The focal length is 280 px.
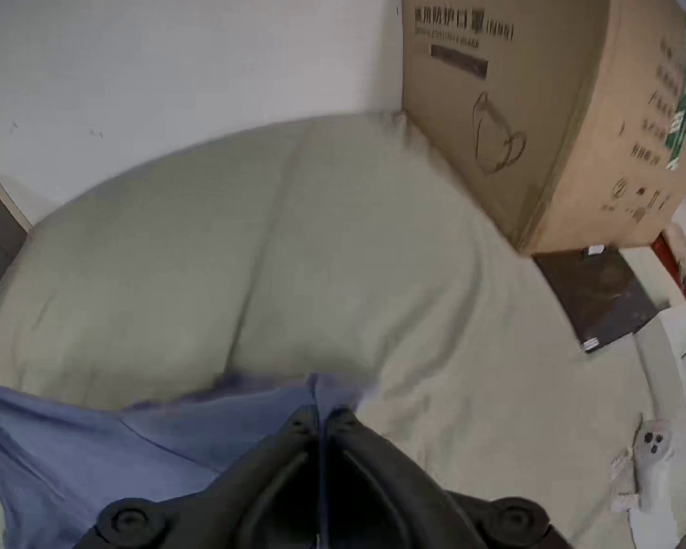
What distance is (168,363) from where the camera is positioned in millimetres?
272

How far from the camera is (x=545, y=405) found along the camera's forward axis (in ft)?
0.74

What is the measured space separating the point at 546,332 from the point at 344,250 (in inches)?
11.28

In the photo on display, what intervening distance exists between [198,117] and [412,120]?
596 mm

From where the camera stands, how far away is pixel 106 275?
372 mm

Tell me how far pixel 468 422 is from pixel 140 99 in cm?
99.1

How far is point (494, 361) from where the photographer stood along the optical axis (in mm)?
263

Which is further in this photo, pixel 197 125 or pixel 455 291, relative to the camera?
pixel 197 125

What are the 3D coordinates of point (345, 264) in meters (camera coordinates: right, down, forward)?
(0.003, -0.013, 0.352)

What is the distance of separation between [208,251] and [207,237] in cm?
3.5

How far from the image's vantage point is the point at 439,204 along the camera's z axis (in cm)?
42.7

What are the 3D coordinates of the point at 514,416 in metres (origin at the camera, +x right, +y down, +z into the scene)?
(0.181, 0.141, 0.224)

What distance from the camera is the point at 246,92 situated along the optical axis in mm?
621

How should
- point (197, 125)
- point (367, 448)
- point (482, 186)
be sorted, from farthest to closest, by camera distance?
point (197, 125) > point (482, 186) > point (367, 448)

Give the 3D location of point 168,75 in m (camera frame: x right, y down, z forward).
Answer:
(-0.450, -0.552, 0.512)

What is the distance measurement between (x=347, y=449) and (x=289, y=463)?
0.02m

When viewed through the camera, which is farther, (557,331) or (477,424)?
(557,331)

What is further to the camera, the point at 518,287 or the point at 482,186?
the point at 482,186

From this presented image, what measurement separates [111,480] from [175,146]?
0.84m

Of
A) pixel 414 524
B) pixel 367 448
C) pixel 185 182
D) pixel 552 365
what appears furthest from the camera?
pixel 185 182

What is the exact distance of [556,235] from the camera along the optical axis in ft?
1.09

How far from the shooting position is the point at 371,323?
0.30 metres

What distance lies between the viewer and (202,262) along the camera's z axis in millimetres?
370
